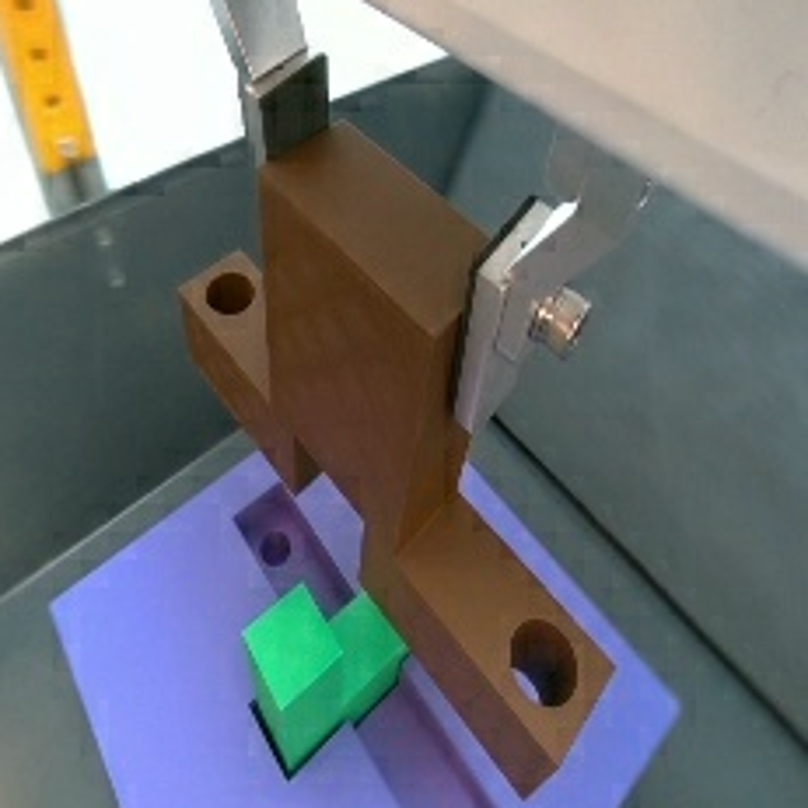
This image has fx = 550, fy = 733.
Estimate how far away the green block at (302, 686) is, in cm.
23.6
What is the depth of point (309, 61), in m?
0.14
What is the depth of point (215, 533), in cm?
30.8
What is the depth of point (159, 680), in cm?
26.5
